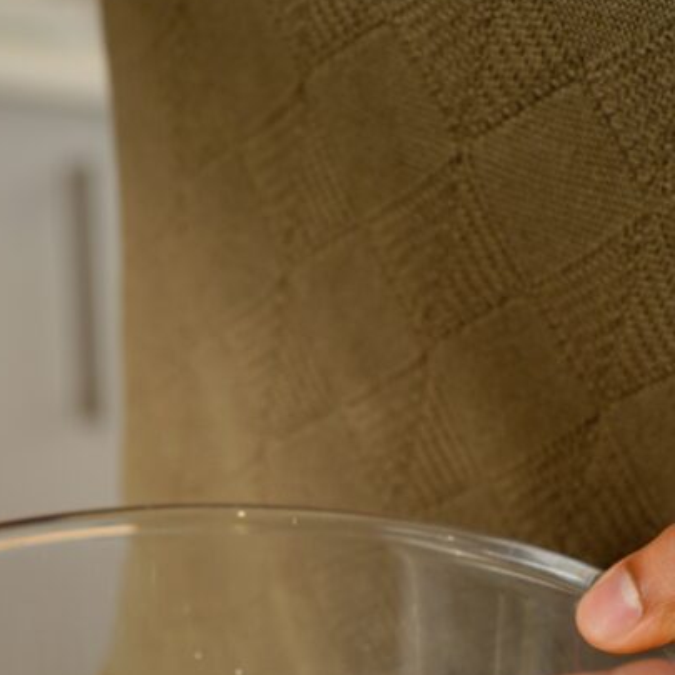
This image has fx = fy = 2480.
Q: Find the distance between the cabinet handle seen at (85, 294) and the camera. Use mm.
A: 1711 millimeters
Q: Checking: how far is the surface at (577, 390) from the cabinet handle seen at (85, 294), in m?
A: 1.069 meters
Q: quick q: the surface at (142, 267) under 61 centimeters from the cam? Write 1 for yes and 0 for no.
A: 0
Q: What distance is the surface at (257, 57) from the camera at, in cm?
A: 69.8 centimeters
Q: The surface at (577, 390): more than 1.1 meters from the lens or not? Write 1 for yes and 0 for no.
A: 0
